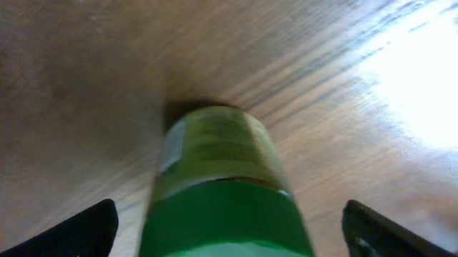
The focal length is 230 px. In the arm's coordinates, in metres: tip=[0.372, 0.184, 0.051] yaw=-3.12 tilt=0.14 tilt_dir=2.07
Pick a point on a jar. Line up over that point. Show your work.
Jar: at (217, 160)
Where the gripper would land: (221, 134)
Error right in the image ≈ -0.004 m
Error up in the image ≈ 0.021 m, ignoring height (the point only appears below the landing spot because of the viewpoint)
Image right, in the arm's axes = (cos(yaw), sin(yaw)) = (cos(-3.12), sin(-3.12)) = (-1.000, -0.022)
Image up, in the arm's axes = (-sin(yaw), cos(yaw)) = (0.022, -1.000)
Move = error right × image right + error up × image up = -0.004 × (-1.000, -0.022) + 0.021 × (0.022, -1.000) = (0.004, -0.021) m
Target = tip + move = (0.372, 0.184) + (0.004, -0.021) = (0.376, 0.163) m
Length of the move = √(0.004² + (-0.021)²) = 0.021 m
Lined up to begin with (within 0.02 m)? 0.021 ≥ 0.02, so no
